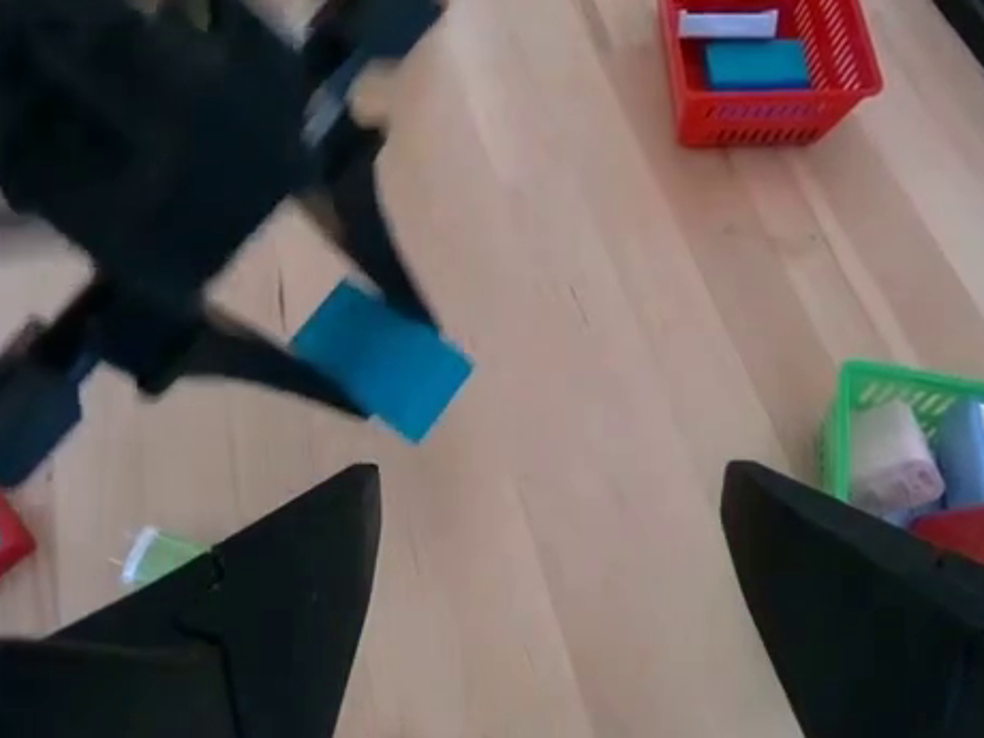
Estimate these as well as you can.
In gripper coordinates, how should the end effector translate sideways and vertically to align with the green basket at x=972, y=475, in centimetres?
right by 20 / down by 9

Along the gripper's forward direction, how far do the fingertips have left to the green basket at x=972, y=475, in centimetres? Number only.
17

